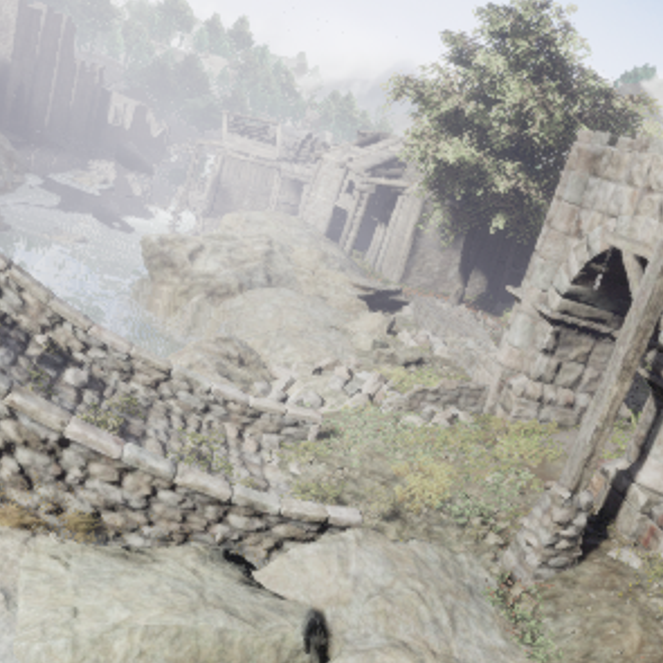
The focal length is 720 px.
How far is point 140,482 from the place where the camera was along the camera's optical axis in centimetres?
972

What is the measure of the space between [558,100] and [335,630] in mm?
23566

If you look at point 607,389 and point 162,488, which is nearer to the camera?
point 607,389

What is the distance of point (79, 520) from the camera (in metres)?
9.69

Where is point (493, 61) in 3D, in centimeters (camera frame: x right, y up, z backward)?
(692, 1113, -3028)

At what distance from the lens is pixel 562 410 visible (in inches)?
592

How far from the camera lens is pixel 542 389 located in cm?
1493

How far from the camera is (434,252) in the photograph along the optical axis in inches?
1561

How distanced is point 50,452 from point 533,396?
9.34 meters

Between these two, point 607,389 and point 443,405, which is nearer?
point 607,389

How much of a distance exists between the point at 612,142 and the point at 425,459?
7.49m

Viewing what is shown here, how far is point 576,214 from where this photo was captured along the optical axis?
1470 cm

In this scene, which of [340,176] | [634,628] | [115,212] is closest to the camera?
[634,628]

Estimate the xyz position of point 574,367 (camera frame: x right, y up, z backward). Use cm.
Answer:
(533, -78, -1501)

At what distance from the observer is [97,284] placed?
100 feet

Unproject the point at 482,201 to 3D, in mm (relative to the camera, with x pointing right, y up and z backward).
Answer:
(6609, 5530, -30768)

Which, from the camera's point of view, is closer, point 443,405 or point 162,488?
point 162,488

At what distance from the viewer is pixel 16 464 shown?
30.9 ft

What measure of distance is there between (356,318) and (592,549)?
48.8ft

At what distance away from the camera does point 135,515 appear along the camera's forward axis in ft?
32.3

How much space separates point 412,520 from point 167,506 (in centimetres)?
379

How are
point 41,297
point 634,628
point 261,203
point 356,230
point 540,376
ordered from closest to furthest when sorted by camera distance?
point 634,628, point 41,297, point 540,376, point 356,230, point 261,203

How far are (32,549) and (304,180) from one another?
59.9m
